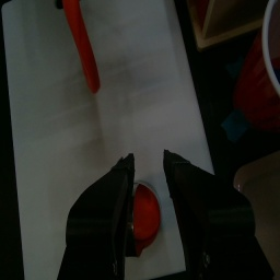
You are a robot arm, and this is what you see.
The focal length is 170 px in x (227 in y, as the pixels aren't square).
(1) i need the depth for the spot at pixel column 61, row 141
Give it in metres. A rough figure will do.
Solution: Approximately 0.24 metres.
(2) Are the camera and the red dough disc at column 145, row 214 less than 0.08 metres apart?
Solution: no
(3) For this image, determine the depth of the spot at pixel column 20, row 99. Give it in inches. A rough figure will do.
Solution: Its depth is about 10 inches.
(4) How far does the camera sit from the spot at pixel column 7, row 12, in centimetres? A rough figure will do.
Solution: Approximately 28 centimetres.
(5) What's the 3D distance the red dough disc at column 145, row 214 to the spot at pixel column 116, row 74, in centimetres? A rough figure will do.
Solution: roughly 14 centimetres
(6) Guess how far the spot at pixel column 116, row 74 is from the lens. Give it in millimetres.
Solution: Its depth is about 236 millimetres.
